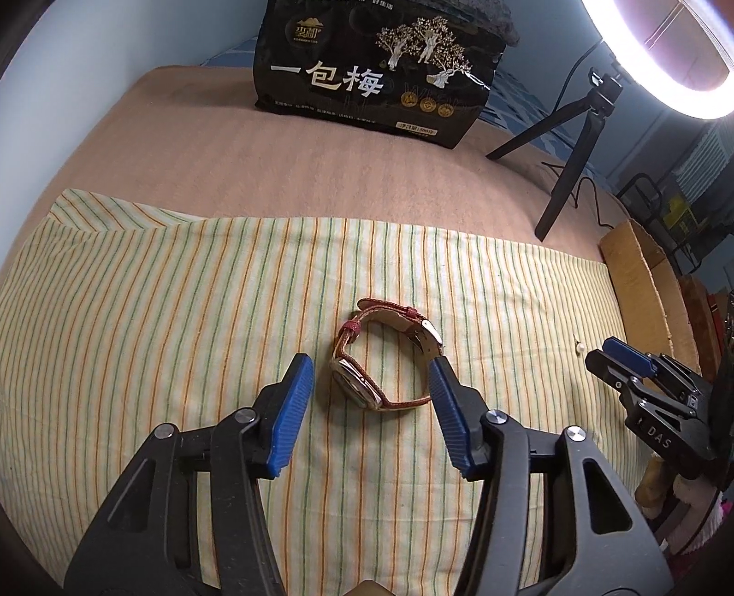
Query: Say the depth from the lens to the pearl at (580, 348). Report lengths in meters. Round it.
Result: 0.20
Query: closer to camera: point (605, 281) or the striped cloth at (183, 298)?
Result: striped cloth at (183, 298)
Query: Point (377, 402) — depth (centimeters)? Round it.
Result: 12
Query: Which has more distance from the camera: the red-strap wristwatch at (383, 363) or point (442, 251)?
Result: point (442, 251)
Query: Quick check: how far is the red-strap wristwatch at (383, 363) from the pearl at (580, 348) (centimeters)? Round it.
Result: 18
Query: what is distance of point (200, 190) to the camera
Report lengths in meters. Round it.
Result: 0.17
